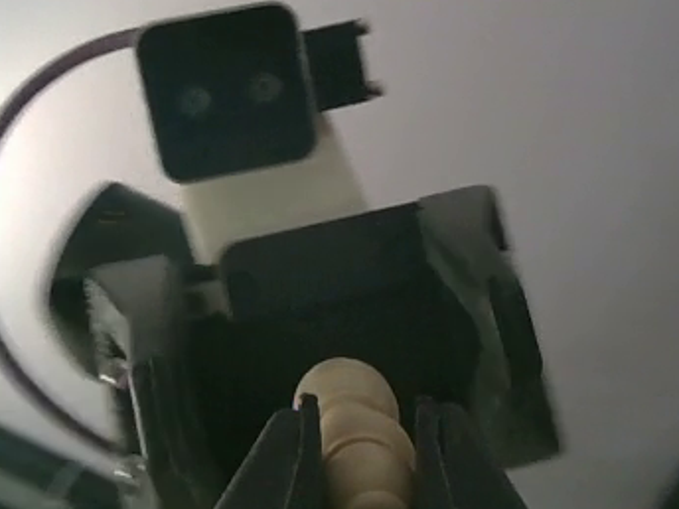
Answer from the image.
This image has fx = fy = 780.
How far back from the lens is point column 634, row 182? 65.5 centimetres
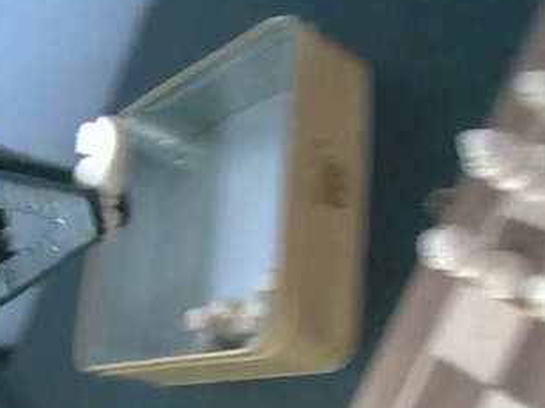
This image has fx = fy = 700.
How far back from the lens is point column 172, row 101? 46.7 centimetres
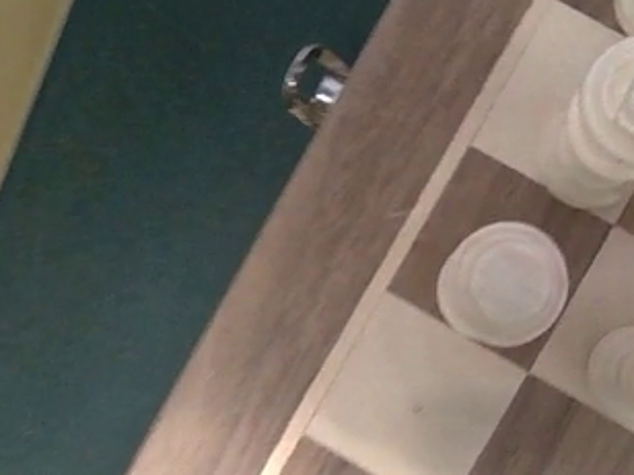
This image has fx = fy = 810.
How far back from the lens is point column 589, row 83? 10.2 centimetres
